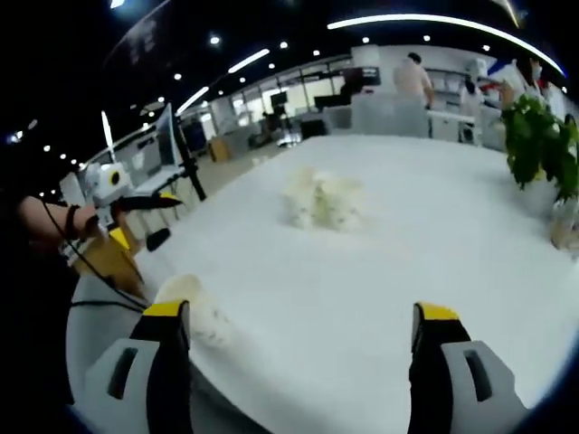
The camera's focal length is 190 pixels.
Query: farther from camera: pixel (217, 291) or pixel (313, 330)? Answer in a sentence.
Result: Of pixel (217, 291) and pixel (313, 330), the one sitting further away is pixel (217, 291).
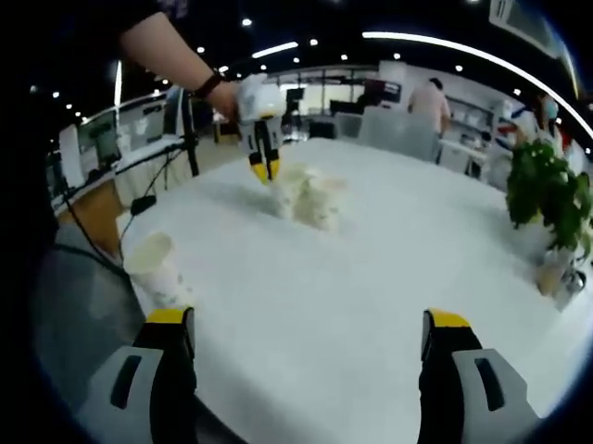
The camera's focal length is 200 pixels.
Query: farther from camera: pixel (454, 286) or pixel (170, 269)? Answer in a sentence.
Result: Of pixel (454, 286) and pixel (170, 269), the one sitting further away is pixel (454, 286).
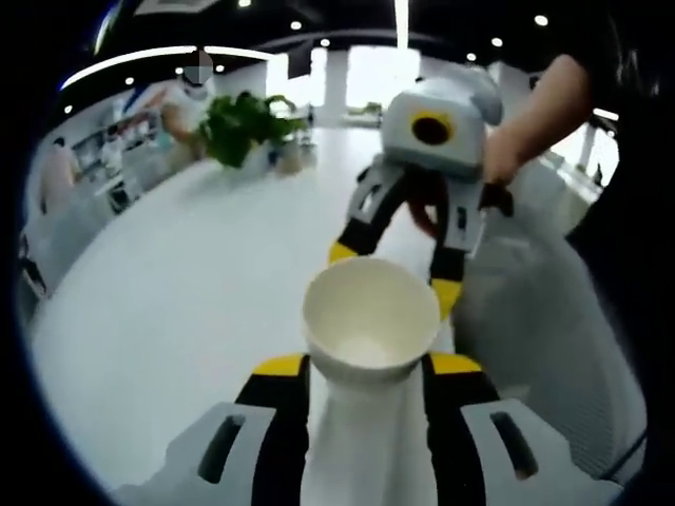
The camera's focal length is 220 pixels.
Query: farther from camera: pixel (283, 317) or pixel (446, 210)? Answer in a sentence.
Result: Of pixel (283, 317) and pixel (446, 210), the one sitting further away is pixel (283, 317).
